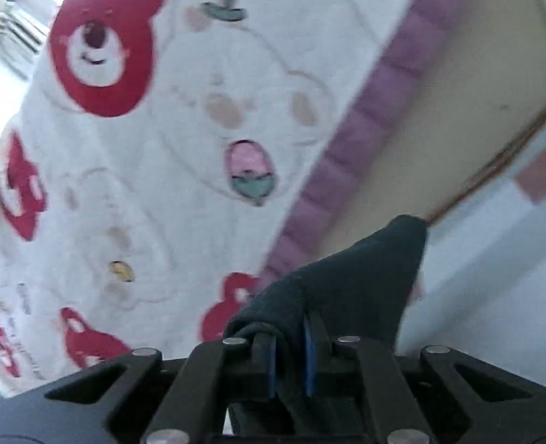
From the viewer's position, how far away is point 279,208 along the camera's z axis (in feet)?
1.57

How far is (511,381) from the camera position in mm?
70

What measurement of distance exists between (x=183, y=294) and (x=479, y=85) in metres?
0.47

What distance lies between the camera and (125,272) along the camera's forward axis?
0.59 meters

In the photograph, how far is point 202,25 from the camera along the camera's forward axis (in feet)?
1.32

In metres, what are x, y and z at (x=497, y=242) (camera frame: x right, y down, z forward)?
(0.196, 0.017, 0.319)

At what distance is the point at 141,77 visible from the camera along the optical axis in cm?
45.0

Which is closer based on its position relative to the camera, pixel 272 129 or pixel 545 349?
pixel 545 349

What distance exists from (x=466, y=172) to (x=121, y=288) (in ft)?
1.70

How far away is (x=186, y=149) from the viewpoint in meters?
0.47

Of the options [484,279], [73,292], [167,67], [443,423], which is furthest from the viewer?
[73,292]

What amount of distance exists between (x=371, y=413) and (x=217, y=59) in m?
0.42

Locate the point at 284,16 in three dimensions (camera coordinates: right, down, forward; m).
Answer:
(0.010, -0.208, 0.377)

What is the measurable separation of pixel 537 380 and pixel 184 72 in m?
0.44

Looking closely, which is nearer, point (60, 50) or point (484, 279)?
point (484, 279)

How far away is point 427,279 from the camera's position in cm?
37.8

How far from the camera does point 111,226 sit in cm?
55.9
